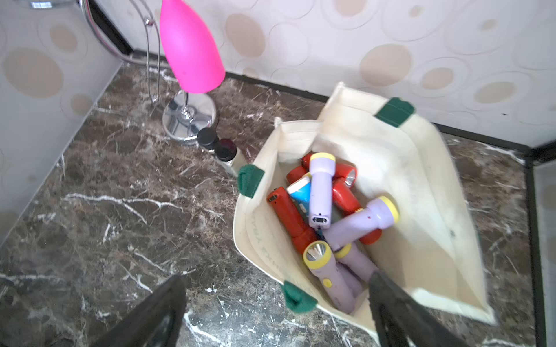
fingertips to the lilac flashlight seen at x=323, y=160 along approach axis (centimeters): 25.6
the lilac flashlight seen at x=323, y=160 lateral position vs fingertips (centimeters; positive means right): 8.0
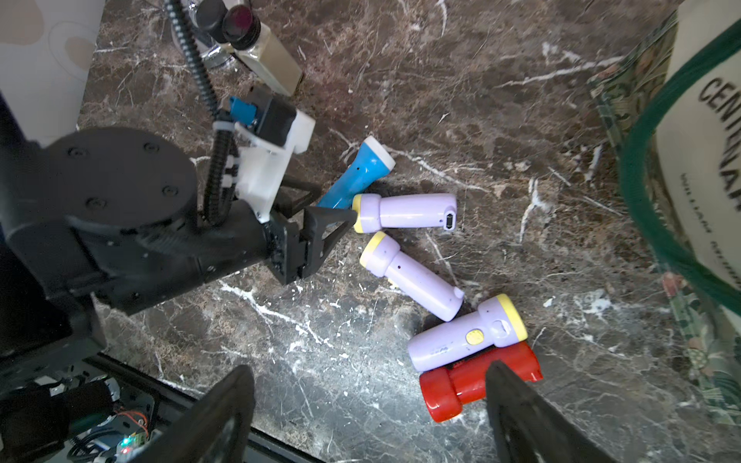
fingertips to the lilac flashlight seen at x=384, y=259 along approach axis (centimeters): 18.5
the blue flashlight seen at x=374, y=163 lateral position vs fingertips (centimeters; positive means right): 0.4
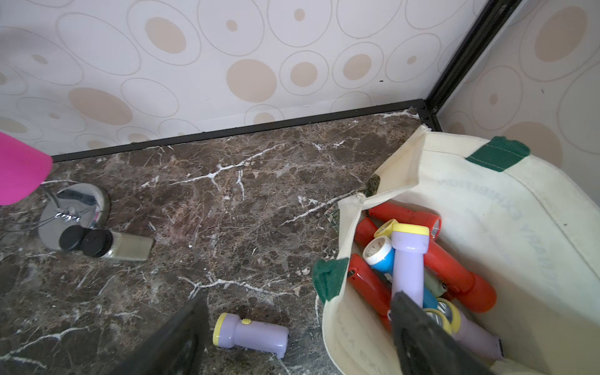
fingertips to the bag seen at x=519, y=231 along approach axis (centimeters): 13.1
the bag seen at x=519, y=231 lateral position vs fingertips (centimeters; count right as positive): 24.9
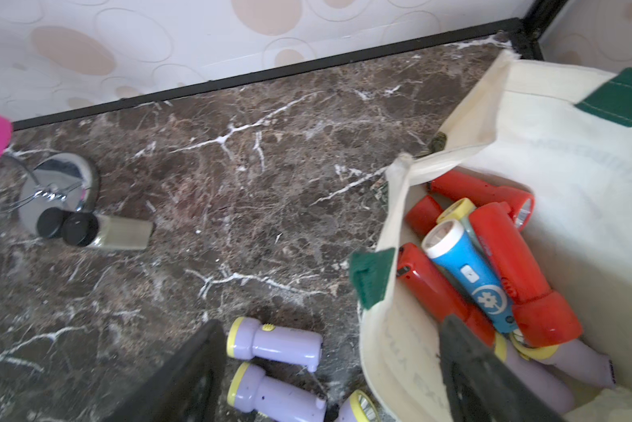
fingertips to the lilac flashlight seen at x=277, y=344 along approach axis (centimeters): 16.0
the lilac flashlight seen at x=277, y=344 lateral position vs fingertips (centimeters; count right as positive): -7.0
